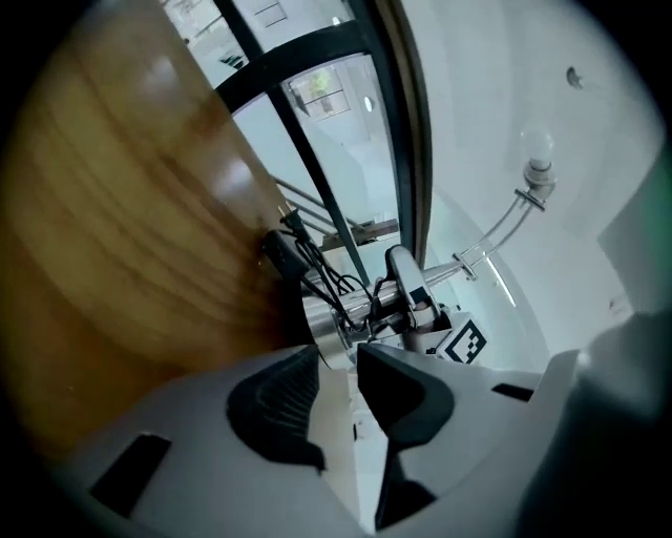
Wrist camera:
**Quick one: depth of the point at (404,222)?**
The point at (404,222) appears at a camera distance of 41 cm.

**Depth of the point at (383,207) from the viewer?**
The depth of the point at (383,207) is 344 cm.

**Identify the one closer to the camera: the point at (323,333) or the point at (404,168).**
Between the point at (323,333) and the point at (404,168), the one closer to the camera is the point at (323,333).

**Please tell me the depth of the point at (420,180) as seen from the camera.**
The range from the camera to the point at (420,180) is 30 cm.

**Quick one: the point at (333,329) nearer the lens than the point at (466,291)?**
yep

**How far do you reckon the point at (420,180) is from the point at (323,333)?**
The distance separating the point at (420,180) and the point at (323,333) is roughly 36 cm.

**Estimate the distance that separates the point at (333,329) and the point at (466,291).**
As the crow flies, the point at (333,329) to the point at (466,291) is 387 cm.

